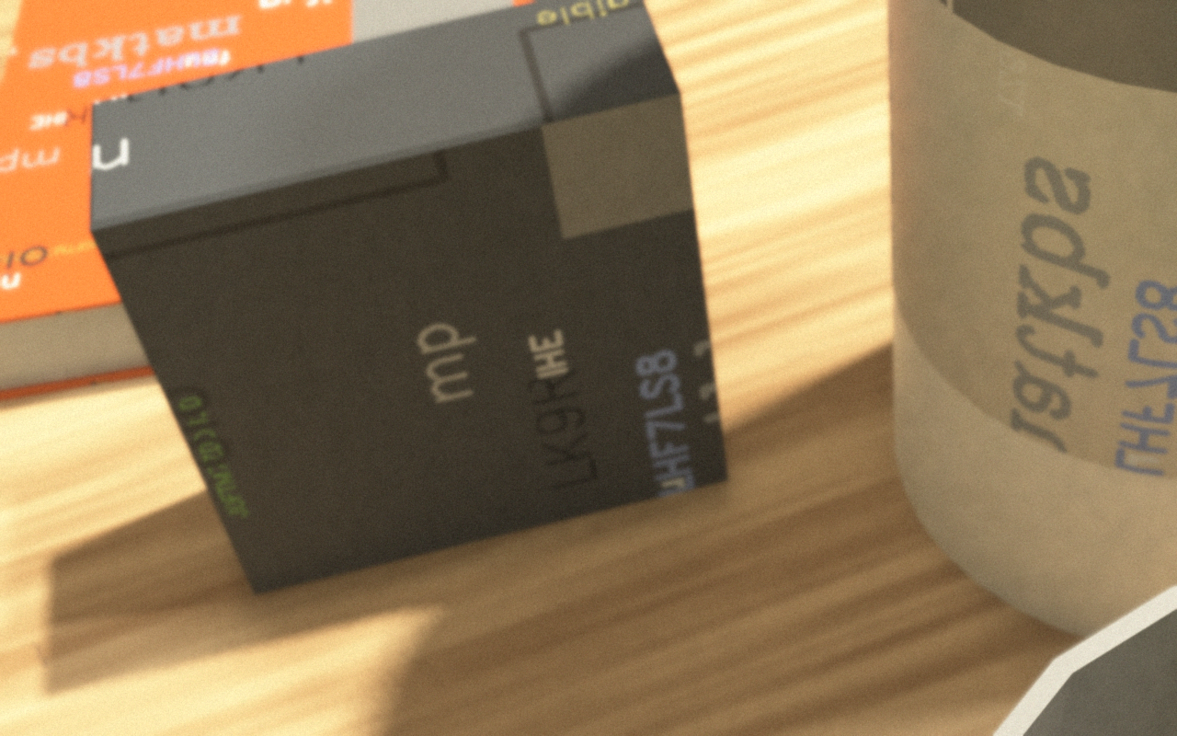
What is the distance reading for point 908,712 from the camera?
25.9 cm

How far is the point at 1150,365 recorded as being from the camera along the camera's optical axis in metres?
0.219

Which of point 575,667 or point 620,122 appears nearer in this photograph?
point 620,122

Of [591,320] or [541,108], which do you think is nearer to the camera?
[541,108]

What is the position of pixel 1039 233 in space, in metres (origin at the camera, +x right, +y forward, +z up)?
(0.056, 0.214, 0.017)

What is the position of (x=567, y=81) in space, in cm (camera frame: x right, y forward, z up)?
(-0.3, 24.0, 4.0)

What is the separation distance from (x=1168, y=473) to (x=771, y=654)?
0.069 meters

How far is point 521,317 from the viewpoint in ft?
0.851

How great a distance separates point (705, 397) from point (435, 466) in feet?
0.147

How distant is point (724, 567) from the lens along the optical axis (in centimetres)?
28.3

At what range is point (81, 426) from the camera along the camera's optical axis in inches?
12.84

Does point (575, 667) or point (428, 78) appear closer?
point (428, 78)

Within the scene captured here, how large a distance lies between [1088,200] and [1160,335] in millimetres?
22

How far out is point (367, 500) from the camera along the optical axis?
0.920 feet

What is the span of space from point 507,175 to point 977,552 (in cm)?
9.5

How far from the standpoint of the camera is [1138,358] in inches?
8.63

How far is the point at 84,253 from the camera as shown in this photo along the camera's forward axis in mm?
330

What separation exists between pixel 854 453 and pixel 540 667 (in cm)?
6.6

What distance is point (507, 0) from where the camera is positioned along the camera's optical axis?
1.212ft

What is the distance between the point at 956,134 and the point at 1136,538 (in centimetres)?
6.7

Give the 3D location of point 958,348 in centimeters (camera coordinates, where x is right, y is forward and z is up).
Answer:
(5.2, 24.3, 0.3)
